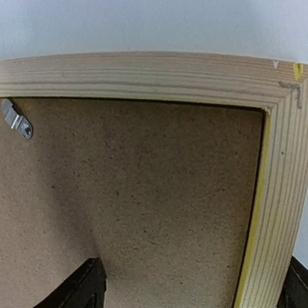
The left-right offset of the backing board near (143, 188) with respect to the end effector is 0.6in left.
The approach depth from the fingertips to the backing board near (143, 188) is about 0.4in.
